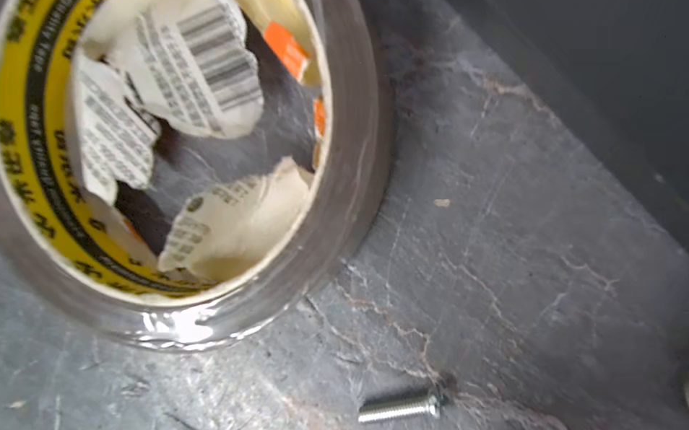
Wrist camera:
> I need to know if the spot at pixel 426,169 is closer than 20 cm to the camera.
yes
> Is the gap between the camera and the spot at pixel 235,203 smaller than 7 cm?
no
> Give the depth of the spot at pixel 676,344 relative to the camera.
10.4 cm
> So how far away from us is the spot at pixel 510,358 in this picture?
11.5 cm
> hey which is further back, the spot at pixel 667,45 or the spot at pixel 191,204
the spot at pixel 191,204
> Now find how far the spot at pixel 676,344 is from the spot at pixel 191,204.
11.6 cm
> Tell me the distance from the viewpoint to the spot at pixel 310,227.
10.7 cm
